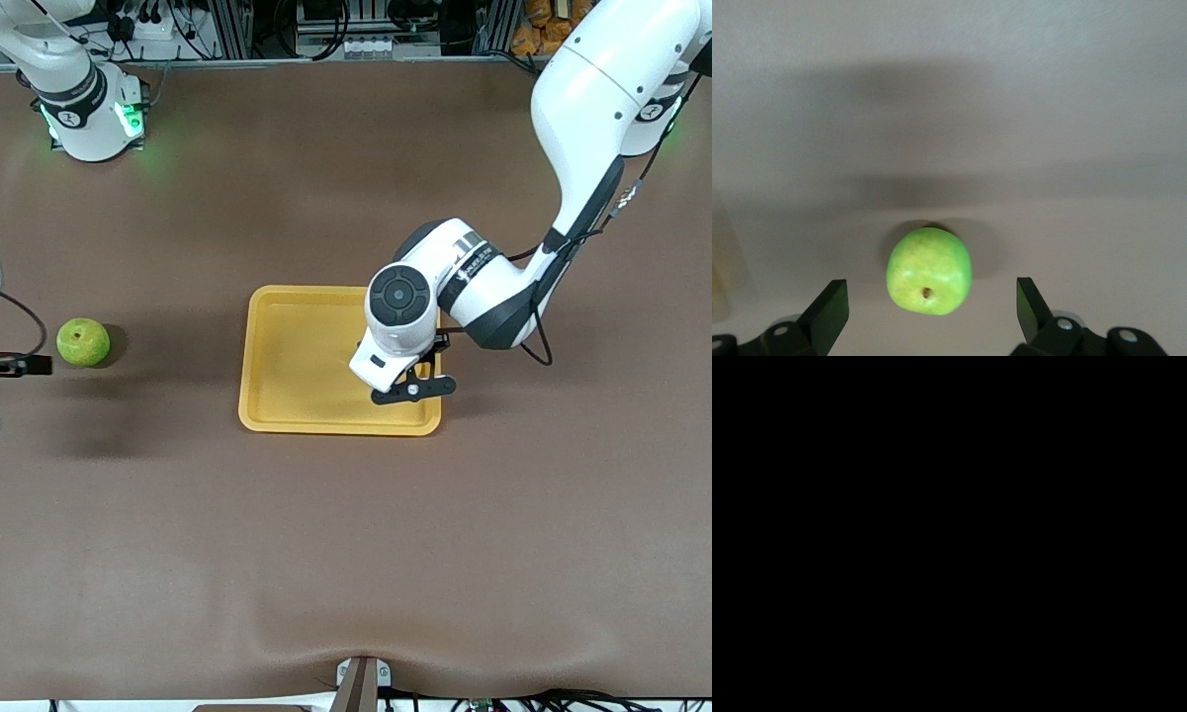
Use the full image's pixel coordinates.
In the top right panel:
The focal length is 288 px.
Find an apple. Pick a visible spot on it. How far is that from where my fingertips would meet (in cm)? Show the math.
Where the fingertips would meet: pixel (932, 283), depth ≈ 16.4 cm
Apple: pixel (928, 270), depth ≈ 24.7 cm
Ahead = object depth − fingertip depth = 24.7 − 16.4 = 8.3 cm
Right of the fingertips ≈ -0.8 cm
Down from the fingertips ≈ 2.0 cm
Distance = √(ahead² + right² + down²) = √(8.3² + (-0.8)² + 2.0²) = 8.6 cm
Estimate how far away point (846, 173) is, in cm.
28.1
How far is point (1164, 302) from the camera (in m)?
0.33
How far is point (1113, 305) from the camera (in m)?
0.34
